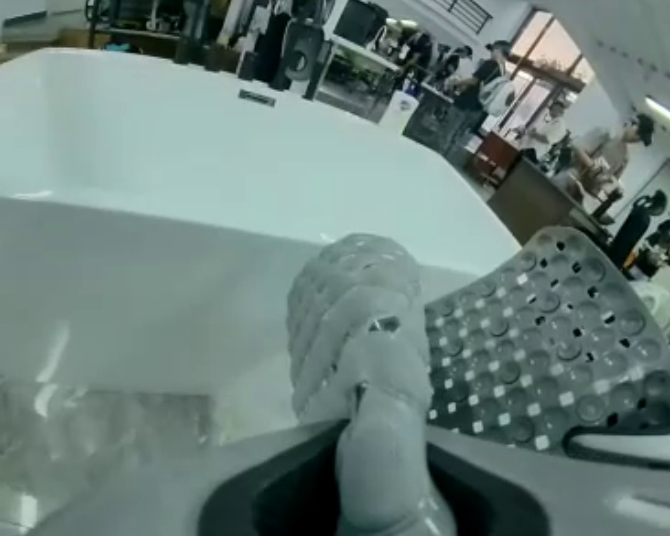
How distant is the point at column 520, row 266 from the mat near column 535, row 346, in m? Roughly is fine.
Estimated: 0.08 m.
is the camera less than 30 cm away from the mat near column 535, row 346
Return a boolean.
true
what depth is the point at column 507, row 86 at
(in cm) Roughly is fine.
The point at column 507, row 86 sits about 220 cm away.
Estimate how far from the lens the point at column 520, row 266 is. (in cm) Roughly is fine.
That's 23 cm.
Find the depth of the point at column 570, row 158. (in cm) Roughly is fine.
I'd say 160 cm.
